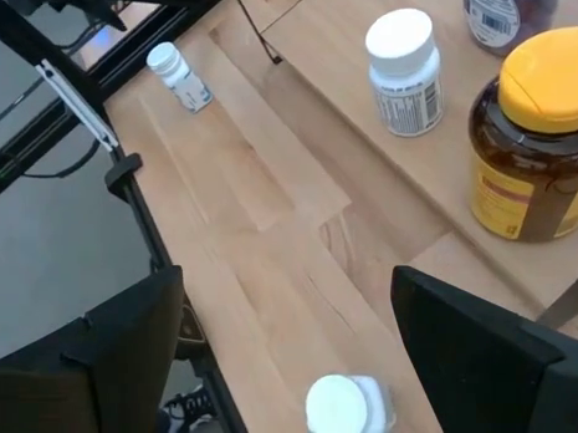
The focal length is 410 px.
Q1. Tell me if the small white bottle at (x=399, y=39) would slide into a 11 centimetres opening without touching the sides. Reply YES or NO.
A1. YES

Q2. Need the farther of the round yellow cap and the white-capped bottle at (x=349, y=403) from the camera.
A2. white-capped bottle

